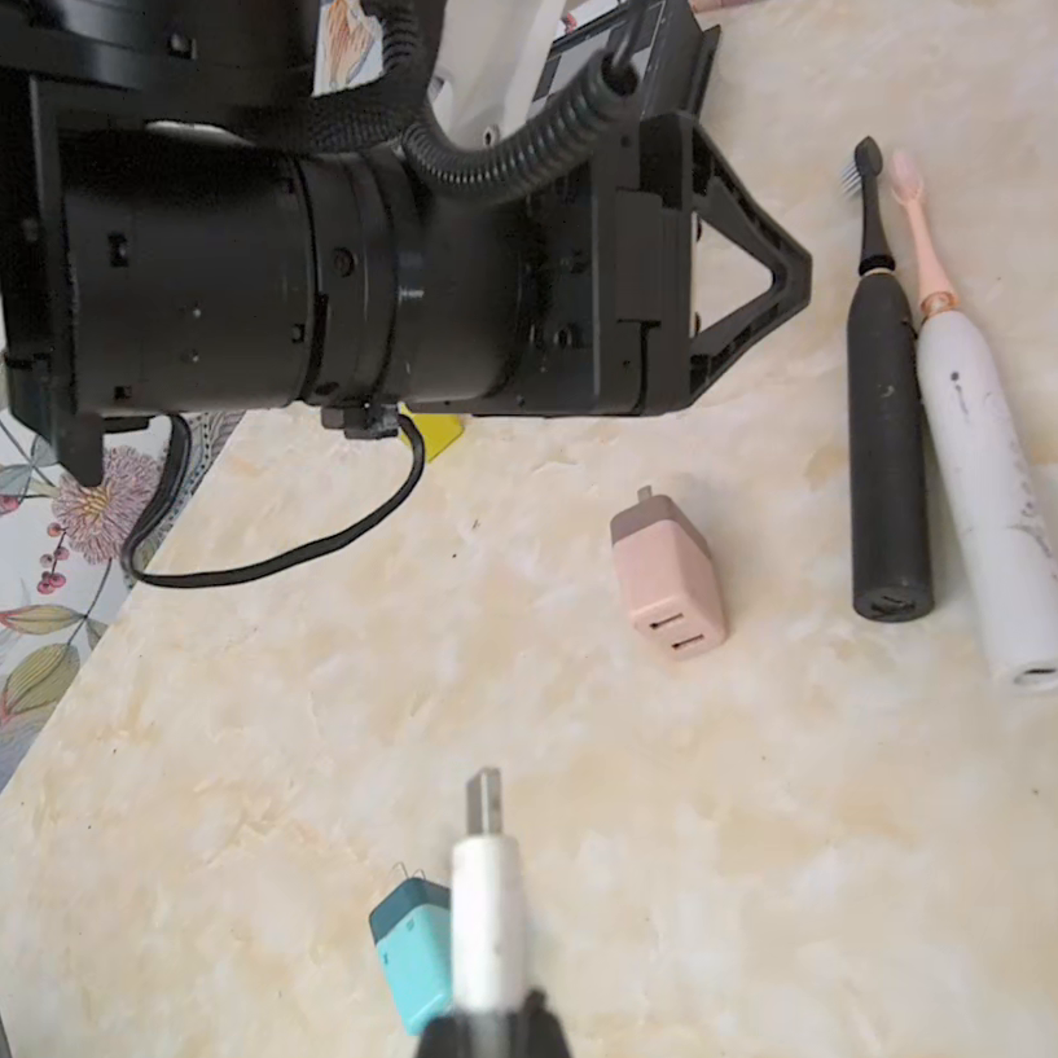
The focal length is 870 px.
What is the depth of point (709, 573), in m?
0.336
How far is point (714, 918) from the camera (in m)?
0.287
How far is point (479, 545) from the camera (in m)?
0.439
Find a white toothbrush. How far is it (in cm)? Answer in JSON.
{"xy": [988, 496], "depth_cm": 27.2}
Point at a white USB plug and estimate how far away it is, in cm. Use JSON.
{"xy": [486, 909], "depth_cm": 8.5}
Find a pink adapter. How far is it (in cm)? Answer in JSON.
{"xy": [671, 566], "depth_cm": 31.2}
